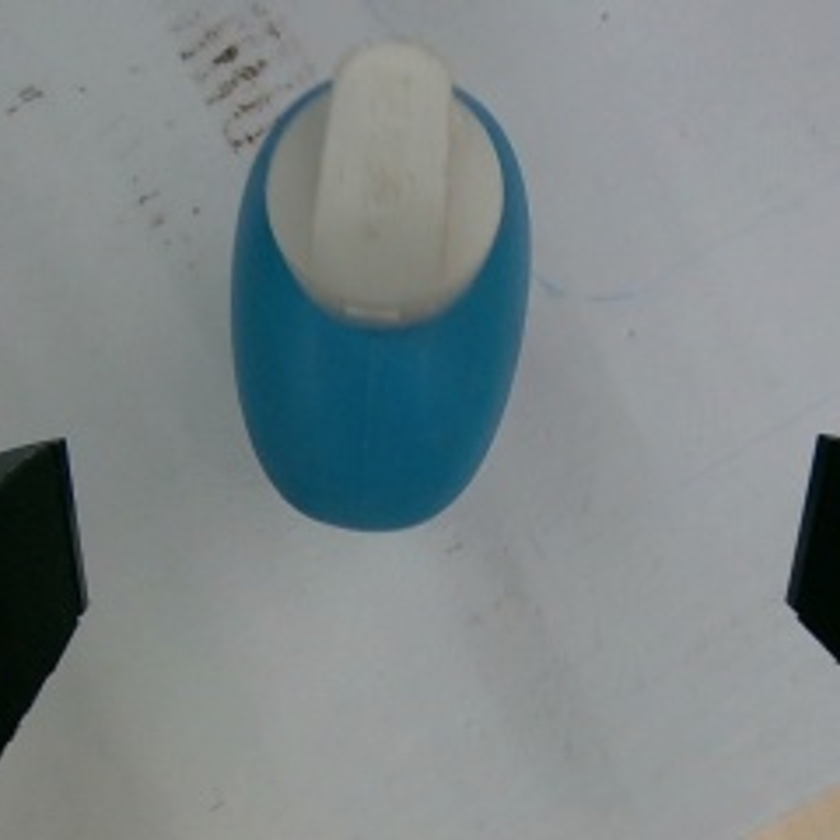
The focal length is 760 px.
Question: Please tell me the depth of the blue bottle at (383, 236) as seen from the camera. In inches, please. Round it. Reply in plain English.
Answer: The estimated depth of the blue bottle at (383, 236) from the camera is 4 inches.

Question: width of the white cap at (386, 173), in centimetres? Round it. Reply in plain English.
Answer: Side to side, the width of the white cap at (386, 173) is about 3 centimetres.

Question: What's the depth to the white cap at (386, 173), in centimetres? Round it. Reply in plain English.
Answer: From the lens, the white cap at (386, 173) is about 9 centimetres away.

